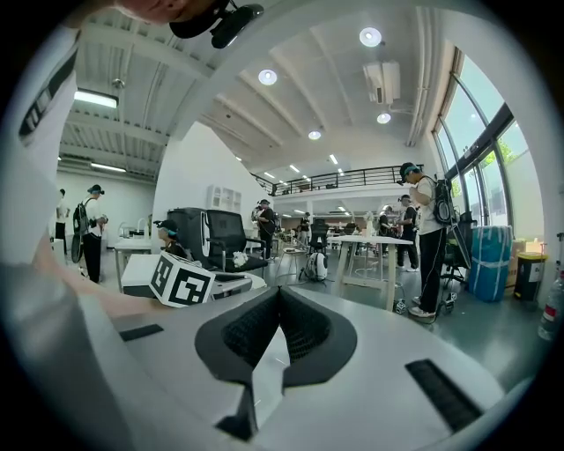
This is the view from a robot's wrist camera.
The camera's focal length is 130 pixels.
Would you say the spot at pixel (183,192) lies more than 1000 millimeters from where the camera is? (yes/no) Yes.
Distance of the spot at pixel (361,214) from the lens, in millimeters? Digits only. 6708
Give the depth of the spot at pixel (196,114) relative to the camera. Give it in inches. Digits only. 53.5
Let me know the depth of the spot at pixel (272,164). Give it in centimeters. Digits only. 761.6
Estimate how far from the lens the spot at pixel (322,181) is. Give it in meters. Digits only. 6.589
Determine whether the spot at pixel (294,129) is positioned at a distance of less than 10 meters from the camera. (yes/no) Yes.
